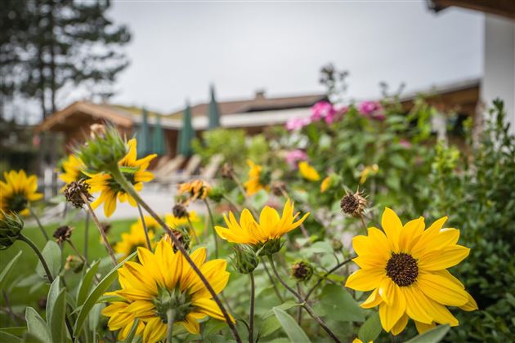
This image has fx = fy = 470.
What's the z-distance of the yellow sunflower @ (410,272) from the camera? Spell it out.
Fourteen inches
More than 0.7 inches wide: is that true of the flower bud @ (102,149)?
Yep
Does the yellow sunflower @ (410,272) measure wider than 2.4 inches across?
Yep
quick check: the green stem @ (100,229) or the green leaf @ (97,295) closer to cam?
The green leaf
Please report the distance between the lens and the flower bud @ (102,149). Spell it out.
Eleven inches
